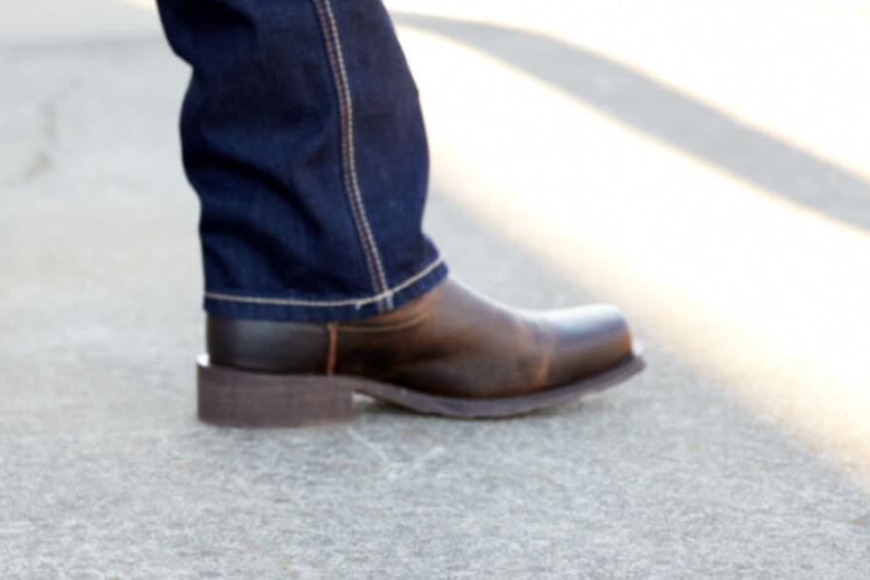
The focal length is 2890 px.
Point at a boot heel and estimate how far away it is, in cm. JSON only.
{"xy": [270, 397], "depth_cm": 201.8}
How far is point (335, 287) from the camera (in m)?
1.99
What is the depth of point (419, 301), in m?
2.01
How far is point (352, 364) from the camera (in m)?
2.02
